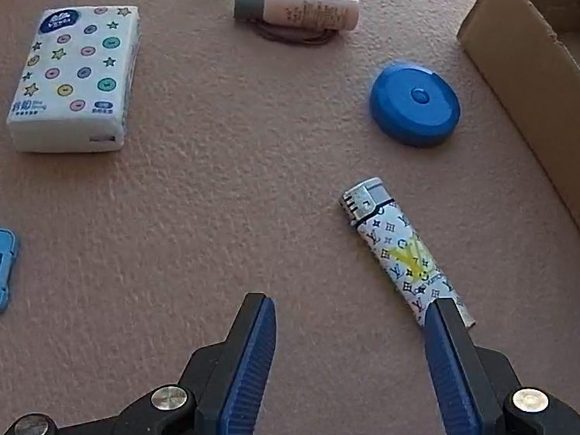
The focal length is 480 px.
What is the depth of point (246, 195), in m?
0.210
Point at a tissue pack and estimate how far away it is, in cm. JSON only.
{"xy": [74, 77], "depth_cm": 18.0}
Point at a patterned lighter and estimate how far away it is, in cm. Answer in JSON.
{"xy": [406, 254], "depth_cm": 20.6}
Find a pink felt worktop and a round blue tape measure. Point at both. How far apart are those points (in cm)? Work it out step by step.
Pink felt worktop: at (162, 212), depth: about 19.4 cm
Round blue tape measure: at (416, 105), depth: about 24.8 cm
Offset across the image: about 12.7 cm
Depth offset = 24.8 - 19.4 = 5.4 cm
Straight-line distance = sqrt(offset across the image^2 + depth offset^2) = sqrt(12.7^2 + 5.4^2) = 13.8 cm
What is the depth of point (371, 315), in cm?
19.8
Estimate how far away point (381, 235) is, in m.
0.208
